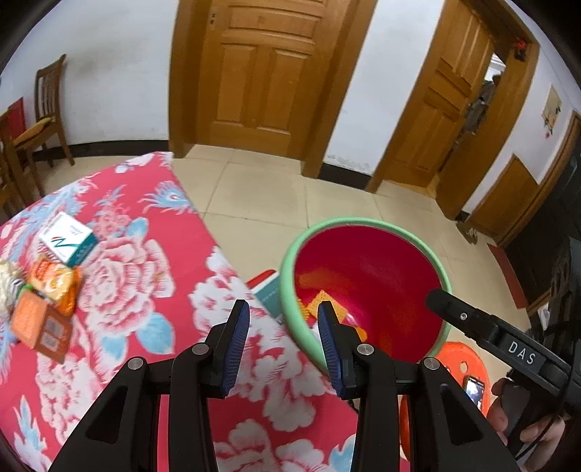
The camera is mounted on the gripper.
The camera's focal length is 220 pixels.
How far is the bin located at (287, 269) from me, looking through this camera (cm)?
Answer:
about 25.1 cm
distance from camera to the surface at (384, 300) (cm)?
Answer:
about 40.6 cm
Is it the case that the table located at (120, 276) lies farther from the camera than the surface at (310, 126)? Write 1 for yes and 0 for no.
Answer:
0
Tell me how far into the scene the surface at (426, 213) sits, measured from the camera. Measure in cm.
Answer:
about 151.4 cm
